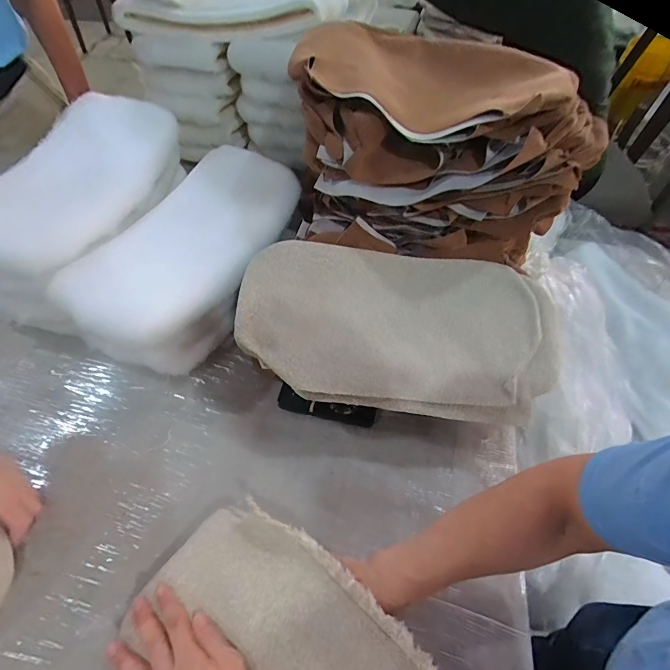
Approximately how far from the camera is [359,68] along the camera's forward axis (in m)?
0.65

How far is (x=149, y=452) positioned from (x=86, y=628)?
23.0 cm

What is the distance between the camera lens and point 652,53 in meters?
1.83

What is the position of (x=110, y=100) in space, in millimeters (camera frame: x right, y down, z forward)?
(-455, -474, 794)

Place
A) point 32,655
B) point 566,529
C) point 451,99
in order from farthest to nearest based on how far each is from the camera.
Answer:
point 451,99
point 32,655
point 566,529

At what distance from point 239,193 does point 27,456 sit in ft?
1.83

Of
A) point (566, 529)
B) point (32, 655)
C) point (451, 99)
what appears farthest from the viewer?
point (451, 99)

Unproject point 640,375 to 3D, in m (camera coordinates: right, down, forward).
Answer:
(0.693, 0.092, 0.889)

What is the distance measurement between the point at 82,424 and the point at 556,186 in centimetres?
86.3

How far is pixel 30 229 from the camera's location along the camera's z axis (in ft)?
2.05

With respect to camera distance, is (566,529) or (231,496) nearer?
(566,529)

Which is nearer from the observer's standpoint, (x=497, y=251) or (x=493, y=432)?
(x=493, y=432)

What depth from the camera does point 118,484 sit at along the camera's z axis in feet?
1.90

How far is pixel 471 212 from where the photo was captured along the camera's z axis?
665 mm

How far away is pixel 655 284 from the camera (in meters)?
1.03

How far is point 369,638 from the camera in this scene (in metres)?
0.40

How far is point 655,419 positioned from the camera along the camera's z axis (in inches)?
33.59

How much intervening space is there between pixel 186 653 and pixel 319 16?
39.15 inches

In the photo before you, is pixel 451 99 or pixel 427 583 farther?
pixel 451 99

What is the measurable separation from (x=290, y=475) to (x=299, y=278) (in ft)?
1.03

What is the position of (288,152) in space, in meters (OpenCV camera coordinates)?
(-0.114, -0.442, 0.954)

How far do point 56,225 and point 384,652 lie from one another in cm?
76.4

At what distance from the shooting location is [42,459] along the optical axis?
23.55 inches
